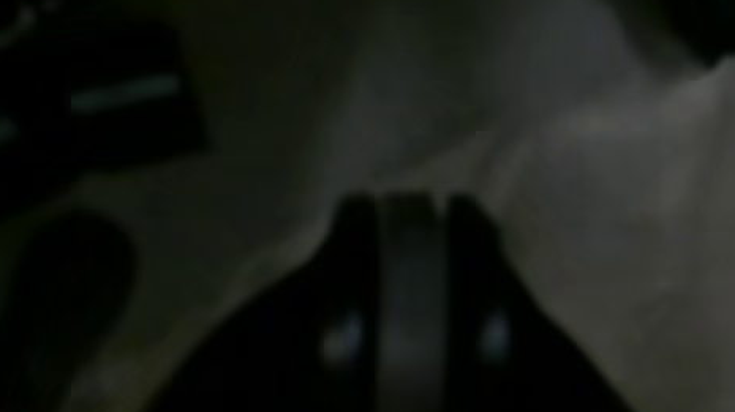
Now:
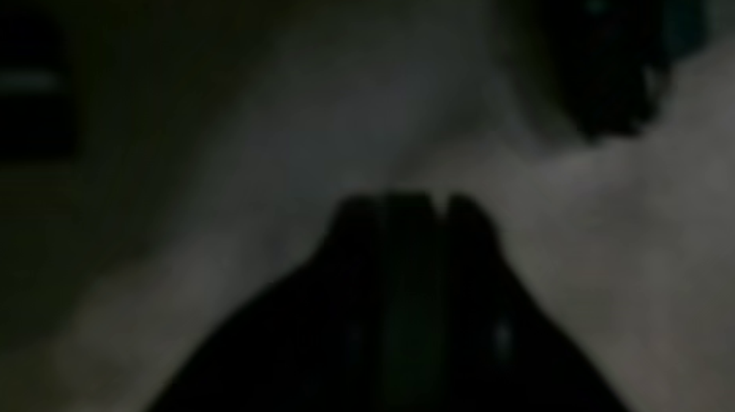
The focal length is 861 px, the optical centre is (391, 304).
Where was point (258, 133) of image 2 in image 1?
[369, 104]
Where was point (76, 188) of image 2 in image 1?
[211, 180]
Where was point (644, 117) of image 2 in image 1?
out of view
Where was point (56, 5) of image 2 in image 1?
[169, 13]
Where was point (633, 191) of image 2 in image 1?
out of view
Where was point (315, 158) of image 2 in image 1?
[427, 121]
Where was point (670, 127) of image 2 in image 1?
out of view
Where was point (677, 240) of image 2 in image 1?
out of view
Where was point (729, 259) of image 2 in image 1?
out of view
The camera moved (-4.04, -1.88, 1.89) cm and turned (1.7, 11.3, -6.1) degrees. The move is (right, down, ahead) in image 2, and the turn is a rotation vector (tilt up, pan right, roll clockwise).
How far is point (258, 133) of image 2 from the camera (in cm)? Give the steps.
Same point in image 1: (369, 104)
Lens distortion: small
With the camera's turn undone = (369, 104) rotated by (-1.7, -11.3, 6.1) degrees = (218, 116)
Disparity in x = 218 − 258 = -40 px
Pixels from centre = 218 − 391 = -173 px
Depth = (focal length × move right − pixels from centre × move ahead) / disparity = (861 × (-4.04) − (-173) × 1.89) / (-40) = (-3478.44 − (-326.97)) / (-40) = -3151.47 / (-40) = 78.8 cm
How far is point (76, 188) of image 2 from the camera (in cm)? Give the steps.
Same point in image 1: (211, 180)
Lens distortion: small
With the camera's turn undone = (211, 180) rotated by (-1.7, -11.3, 6.1) degrees = (39, 170)
Disparity in x = 39 − 76 = -37 px
Pixels from centre = 39 − 391 = -352 px
Depth = (focal length × move right − pixels from centre × move ahead) / disparity = (861 × (-4.04) − (-352) × 1.89) / (-37) = (-3478.44 − (-665.28)) / (-37) = -2813.16 / (-37) = 76.0 cm
